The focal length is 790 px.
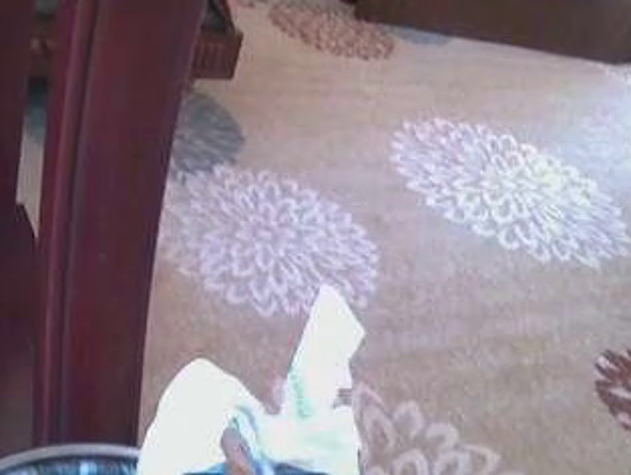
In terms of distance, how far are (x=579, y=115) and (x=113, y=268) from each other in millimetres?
1558

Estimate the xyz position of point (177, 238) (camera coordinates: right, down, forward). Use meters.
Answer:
(-0.180, 0.001, 1.015)

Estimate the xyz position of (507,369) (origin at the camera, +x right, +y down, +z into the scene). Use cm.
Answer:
(23.8, 16.7, 101.2)

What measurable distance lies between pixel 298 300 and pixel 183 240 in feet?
0.554

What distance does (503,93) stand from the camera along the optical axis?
1.815 meters

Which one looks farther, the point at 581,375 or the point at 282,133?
the point at 282,133

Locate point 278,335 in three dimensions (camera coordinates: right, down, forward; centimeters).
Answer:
(-4.5, 11.5, 92.4)

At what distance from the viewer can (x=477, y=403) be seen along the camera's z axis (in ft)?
3.090

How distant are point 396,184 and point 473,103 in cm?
46.9

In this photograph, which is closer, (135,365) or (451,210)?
(135,365)

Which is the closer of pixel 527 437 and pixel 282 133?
pixel 527 437

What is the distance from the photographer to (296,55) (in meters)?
1.640

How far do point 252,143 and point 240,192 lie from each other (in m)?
0.155

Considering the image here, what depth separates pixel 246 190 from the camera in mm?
1160

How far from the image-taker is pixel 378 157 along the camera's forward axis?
1.376 m

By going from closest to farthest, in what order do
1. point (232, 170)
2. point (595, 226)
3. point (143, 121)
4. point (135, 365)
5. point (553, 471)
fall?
point (143, 121) < point (135, 365) < point (553, 471) < point (232, 170) < point (595, 226)

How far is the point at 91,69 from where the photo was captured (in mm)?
398

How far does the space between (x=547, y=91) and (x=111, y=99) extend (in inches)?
64.88

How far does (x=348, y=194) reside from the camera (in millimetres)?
1241

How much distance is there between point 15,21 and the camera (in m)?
0.715

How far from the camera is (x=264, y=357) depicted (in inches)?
34.84

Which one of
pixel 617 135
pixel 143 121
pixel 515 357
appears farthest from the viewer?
pixel 617 135

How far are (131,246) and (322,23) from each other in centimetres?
146.5
